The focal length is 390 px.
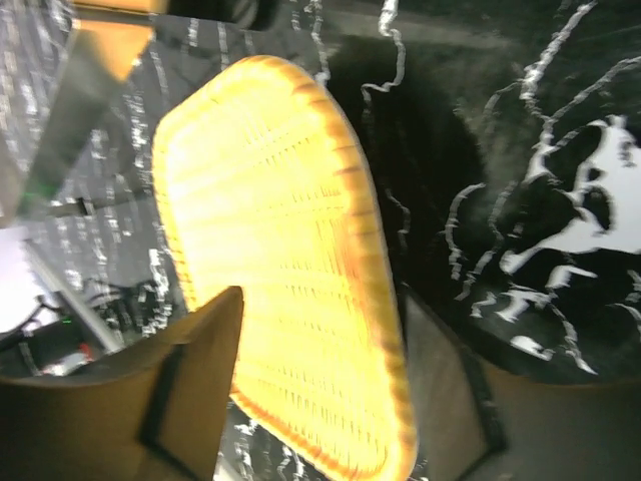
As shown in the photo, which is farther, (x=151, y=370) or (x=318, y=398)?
(x=318, y=398)

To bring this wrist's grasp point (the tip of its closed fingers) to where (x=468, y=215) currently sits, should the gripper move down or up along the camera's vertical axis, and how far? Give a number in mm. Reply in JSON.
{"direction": "up", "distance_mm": 30}

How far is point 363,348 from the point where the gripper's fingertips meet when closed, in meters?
0.03

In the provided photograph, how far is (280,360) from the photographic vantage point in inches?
8.57

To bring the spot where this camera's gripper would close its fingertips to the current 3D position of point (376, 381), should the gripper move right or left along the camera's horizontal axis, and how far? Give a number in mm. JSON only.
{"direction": "right", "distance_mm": 22}

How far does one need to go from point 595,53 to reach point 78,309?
71.0cm

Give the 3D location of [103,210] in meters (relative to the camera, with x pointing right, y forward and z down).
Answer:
(-0.237, 0.418, -0.036)

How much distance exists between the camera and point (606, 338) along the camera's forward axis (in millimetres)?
127

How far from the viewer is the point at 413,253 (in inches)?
6.63

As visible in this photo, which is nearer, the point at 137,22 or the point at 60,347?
the point at 137,22

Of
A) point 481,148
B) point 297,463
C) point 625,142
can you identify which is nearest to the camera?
point 625,142

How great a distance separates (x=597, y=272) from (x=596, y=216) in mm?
18

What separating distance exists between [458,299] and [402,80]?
8.9 centimetres

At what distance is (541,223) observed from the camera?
0.428ft

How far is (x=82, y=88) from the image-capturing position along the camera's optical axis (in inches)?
7.34

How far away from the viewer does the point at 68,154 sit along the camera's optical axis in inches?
10.11

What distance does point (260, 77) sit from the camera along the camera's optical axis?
147 millimetres

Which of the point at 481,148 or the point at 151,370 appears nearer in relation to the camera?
the point at 151,370

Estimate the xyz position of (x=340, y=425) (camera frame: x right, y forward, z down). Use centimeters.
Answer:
(0.7, 18.4, 8.5)

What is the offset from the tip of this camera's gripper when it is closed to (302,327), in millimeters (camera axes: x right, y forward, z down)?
(-9, 44, 21)

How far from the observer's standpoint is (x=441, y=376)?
0.10 m

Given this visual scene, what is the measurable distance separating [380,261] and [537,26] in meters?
0.09

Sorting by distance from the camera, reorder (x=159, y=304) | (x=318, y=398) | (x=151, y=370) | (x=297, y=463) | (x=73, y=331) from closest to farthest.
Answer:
(x=151, y=370)
(x=318, y=398)
(x=297, y=463)
(x=159, y=304)
(x=73, y=331)

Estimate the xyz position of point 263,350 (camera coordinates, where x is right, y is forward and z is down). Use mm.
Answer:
(-35, 230, 62)

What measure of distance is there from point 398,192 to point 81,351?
68.9 cm

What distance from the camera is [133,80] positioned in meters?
0.29

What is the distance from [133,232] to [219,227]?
7.67 inches
